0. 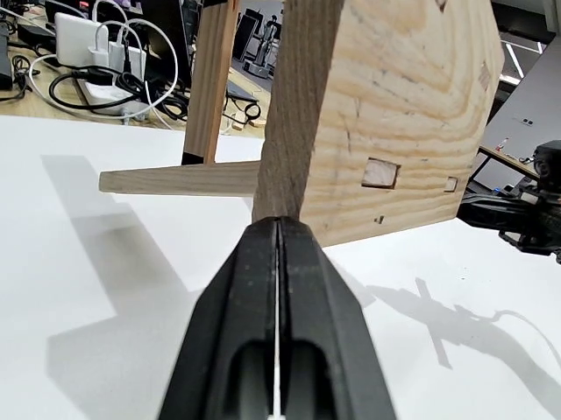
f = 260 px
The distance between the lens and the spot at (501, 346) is 0.326 meters.
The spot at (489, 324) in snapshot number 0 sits 0.353 meters from the camera.
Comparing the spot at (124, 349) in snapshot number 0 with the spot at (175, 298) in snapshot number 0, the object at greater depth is the spot at (175, 298) in snapshot number 0.
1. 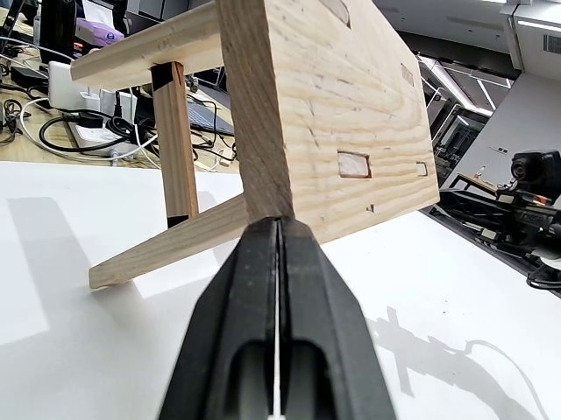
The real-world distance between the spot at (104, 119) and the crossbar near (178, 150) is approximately 0.395 meters.
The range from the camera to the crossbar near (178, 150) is 0.177 meters.
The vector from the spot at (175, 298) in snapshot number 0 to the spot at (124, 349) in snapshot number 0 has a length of 0.049 meters.
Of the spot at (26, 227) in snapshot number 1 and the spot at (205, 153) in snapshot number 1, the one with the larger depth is the spot at (205, 153) in snapshot number 1.
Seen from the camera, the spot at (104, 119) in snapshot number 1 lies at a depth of 0.464 meters.
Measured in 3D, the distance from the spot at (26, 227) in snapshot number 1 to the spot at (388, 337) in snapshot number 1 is 0.419 meters.
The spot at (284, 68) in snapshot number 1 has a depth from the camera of 0.106 meters.
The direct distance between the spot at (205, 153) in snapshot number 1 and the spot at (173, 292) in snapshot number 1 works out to 0.474 meters.
